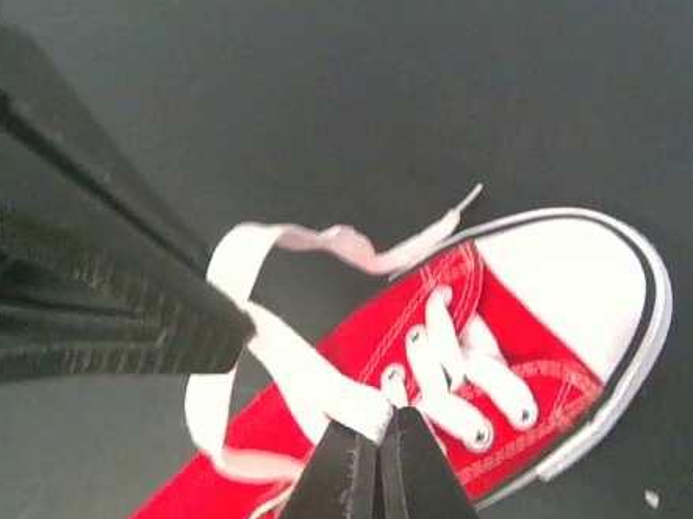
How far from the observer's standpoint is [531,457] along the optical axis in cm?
19.6

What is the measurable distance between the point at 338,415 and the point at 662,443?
0.180m

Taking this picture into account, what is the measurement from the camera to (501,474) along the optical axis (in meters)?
0.193

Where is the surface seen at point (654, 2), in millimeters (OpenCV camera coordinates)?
(154, -128, 293)

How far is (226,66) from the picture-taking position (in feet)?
1.129

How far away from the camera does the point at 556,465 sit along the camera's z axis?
0.672ft

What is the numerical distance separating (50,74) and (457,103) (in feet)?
0.695

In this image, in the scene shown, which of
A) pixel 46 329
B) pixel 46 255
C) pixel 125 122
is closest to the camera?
pixel 46 255

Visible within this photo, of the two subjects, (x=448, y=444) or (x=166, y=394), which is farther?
(x=166, y=394)

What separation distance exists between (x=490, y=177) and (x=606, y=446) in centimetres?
12.2

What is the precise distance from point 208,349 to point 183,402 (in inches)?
6.12

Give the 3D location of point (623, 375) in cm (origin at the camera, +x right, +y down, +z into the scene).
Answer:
(9.0, 3.8, 19.8)

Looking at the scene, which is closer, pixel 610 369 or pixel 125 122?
pixel 610 369

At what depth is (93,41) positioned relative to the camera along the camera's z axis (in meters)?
0.380

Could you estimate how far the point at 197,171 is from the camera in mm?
318

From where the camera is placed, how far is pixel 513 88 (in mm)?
293

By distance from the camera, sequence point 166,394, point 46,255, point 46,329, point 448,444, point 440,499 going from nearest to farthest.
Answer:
point 440,499 < point 46,255 < point 46,329 < point 448,444 < point 166,394

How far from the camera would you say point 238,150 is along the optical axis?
31.7 cm

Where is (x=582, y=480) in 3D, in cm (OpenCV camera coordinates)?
(8.5, 7.9, 22.2)

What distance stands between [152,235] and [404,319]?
121 mm

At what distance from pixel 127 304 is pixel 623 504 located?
0.613ft

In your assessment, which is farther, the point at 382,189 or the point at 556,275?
the point at 382,189

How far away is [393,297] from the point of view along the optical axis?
23.4 centimetres
